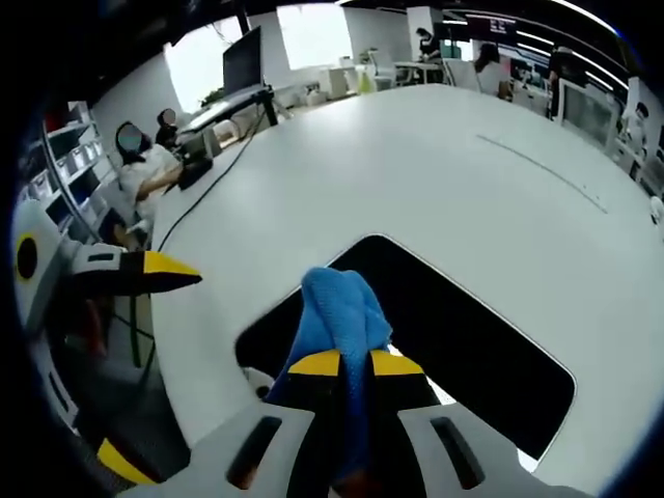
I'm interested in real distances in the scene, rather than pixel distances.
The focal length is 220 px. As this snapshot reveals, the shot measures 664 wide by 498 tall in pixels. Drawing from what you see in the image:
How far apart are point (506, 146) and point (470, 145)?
3.48 inches

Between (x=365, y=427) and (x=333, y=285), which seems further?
(x=333, y=285)

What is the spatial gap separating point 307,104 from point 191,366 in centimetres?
480.3

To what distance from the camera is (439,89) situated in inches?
24.37

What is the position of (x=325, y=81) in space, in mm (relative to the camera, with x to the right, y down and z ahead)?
(-403, -3466, 3370)

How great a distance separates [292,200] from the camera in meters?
0.253

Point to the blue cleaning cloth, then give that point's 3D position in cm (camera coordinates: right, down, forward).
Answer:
(337,306), at (-0.4, 2.8, 11.7)

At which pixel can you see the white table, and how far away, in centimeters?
[415,176], 24.6 centimeters

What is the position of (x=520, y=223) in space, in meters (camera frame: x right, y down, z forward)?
(0.185, -0.033, 0.177)

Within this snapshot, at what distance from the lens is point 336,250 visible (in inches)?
7.62

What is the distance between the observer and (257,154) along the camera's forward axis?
1.262 ft

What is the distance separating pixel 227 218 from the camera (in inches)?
10.21

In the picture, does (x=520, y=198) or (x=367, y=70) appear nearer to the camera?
(x=520, y=198)

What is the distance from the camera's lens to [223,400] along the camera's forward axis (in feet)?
0.395

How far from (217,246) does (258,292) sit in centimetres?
10.0

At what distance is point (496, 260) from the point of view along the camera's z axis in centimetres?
15.8

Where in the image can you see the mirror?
(467, 332)

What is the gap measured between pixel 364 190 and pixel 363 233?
0.068m

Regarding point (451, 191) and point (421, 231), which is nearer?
point (421, 231)

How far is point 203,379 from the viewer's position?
0.132 m
